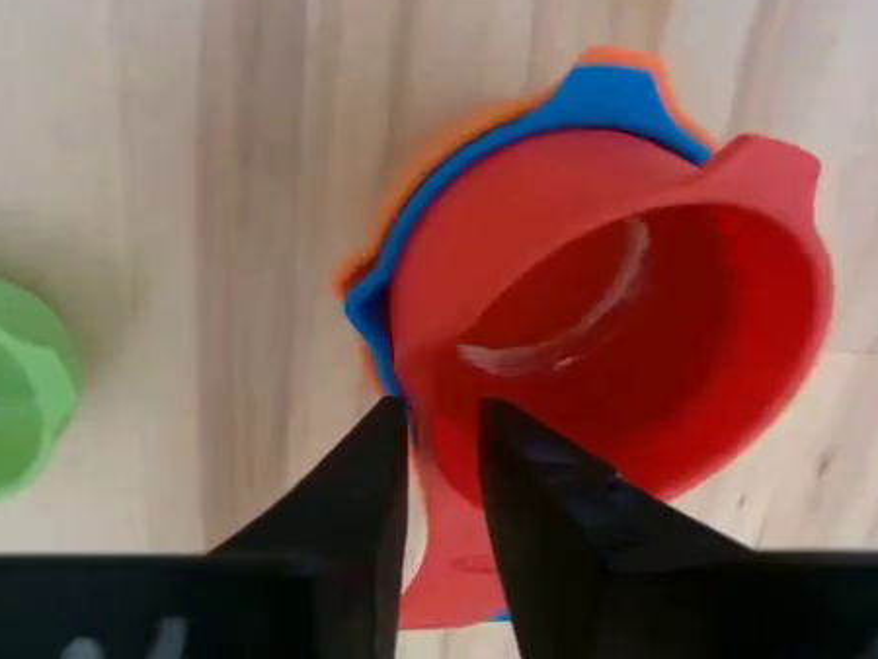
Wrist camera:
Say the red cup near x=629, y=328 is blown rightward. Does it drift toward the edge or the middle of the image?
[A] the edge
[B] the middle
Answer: A
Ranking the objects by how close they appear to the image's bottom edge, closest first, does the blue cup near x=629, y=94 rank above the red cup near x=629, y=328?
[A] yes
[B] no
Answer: B
